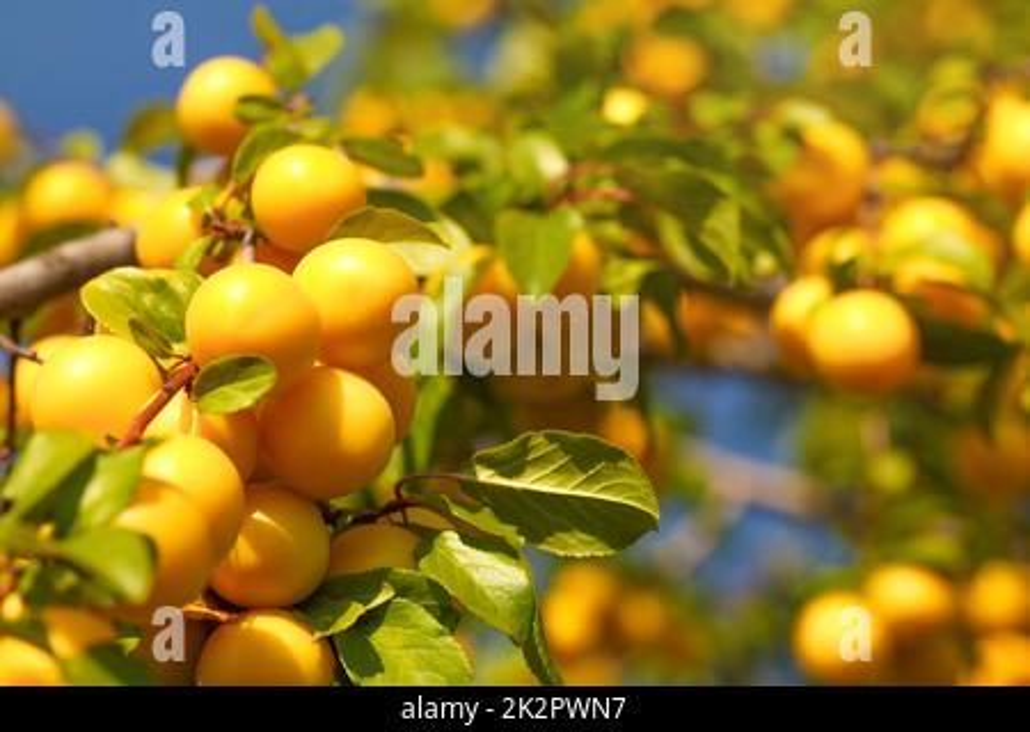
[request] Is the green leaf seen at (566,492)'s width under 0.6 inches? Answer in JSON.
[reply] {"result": false}
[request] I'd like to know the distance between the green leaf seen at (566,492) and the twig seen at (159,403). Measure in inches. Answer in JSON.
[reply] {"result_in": 3.5}
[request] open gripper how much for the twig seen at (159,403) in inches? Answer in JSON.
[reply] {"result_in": 0.1}
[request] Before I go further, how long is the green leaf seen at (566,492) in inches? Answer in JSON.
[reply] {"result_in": 1.6}
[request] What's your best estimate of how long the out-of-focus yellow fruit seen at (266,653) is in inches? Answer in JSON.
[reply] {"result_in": 1.0}
